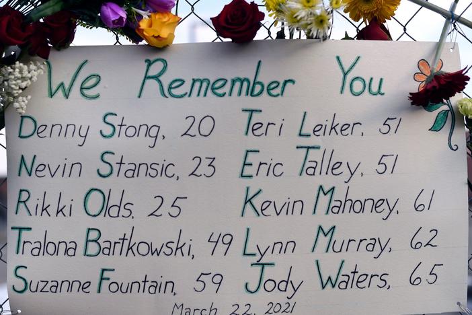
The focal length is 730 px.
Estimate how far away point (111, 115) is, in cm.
92.0
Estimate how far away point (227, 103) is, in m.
0.925
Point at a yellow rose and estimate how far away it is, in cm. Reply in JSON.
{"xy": [158, 29], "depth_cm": 90.0}
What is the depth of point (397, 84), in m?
0.942
